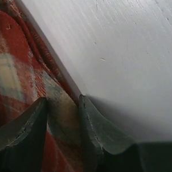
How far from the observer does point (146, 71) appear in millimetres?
111

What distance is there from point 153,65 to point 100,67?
33 mm

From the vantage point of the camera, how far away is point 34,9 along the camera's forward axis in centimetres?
15.8

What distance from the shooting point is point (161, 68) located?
10.6cm

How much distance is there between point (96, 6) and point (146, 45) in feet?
0.118

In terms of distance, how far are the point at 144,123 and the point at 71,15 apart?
74 millimetres

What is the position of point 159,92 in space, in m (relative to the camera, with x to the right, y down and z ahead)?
(0.035, 0.003, 0.109)

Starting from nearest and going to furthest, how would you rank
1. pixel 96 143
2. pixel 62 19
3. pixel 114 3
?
pixel 96 143
pixel 114 3
pixel 62 19

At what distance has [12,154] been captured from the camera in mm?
64

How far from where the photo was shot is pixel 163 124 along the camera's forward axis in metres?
0.113

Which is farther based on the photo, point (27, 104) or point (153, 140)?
point (27, 104)

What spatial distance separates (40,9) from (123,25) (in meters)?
0.070

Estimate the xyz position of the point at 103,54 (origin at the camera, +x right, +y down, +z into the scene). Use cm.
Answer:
(1.0, -1.8, 12.6)

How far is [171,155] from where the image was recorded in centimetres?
3.4

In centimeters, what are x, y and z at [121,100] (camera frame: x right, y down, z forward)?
(1.9, 0.8, 12.7)

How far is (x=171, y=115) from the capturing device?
109 millimetres

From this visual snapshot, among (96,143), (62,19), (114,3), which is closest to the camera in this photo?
(96,143)

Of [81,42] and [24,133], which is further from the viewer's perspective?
[81,42]

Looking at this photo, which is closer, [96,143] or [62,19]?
[96,143]

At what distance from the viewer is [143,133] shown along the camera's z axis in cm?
12.3

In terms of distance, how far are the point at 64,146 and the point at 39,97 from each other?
3.7 centimetres

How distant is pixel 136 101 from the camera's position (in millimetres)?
120

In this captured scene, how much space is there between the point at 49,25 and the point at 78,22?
2.8 cm
